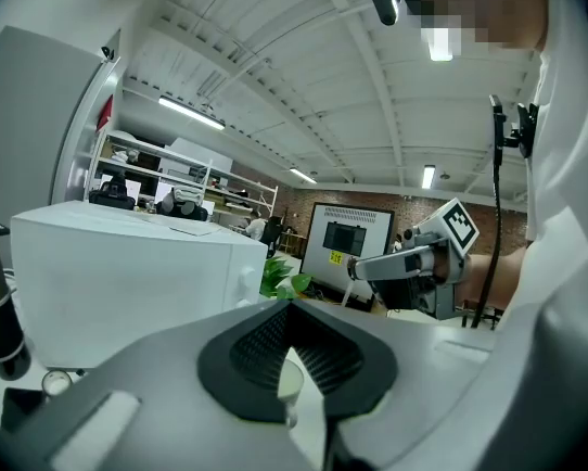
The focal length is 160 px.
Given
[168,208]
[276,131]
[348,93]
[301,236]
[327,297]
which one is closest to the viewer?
[327,297]

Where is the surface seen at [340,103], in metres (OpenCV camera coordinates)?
(0.715, -1.944, 1.974)

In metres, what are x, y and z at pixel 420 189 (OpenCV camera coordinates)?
(3.412, -1.179, 3.730)

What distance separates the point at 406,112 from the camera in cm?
174.8

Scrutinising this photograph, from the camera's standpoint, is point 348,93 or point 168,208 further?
point 348,93

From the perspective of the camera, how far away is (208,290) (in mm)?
278

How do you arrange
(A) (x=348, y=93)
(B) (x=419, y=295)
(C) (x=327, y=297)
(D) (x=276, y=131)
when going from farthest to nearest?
(D) (x=276, y=131), (A) (x=348, y=93), (C) (x=327, y=297), (B) (x=419, y=295)

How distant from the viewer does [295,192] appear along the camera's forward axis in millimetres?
5613

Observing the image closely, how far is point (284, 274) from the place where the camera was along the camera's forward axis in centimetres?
59.0

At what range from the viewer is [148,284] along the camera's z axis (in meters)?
0.192

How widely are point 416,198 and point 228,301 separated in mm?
5109

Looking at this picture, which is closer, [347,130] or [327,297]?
[327,297]

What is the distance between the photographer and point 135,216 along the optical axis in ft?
0.901

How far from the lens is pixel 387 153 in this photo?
297.6 centimetres

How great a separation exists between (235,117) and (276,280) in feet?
11.365

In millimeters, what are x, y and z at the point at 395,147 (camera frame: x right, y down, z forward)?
(1823, -1534, 2434)

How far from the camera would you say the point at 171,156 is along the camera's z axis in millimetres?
2399

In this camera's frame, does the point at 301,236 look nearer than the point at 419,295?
No

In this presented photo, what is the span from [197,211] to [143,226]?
4.557 feet

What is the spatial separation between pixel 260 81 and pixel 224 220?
338.5 cm

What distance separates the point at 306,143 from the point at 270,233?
2220mm

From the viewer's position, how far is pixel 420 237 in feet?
0.712

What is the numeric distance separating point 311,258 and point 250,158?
3.920 meters
